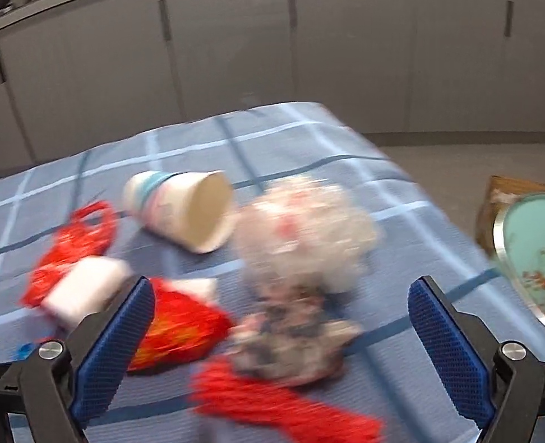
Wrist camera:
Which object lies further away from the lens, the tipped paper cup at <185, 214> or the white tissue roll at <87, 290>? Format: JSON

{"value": "tipped paper cup"}

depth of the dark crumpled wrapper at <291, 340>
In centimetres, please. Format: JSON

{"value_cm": 18.0}

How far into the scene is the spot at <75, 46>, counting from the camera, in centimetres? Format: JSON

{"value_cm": 102.1}

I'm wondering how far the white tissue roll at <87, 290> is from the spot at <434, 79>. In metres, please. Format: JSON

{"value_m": 1.291}

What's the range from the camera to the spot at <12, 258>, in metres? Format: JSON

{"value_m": 0.299}

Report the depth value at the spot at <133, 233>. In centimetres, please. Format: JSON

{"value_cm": 32.1}

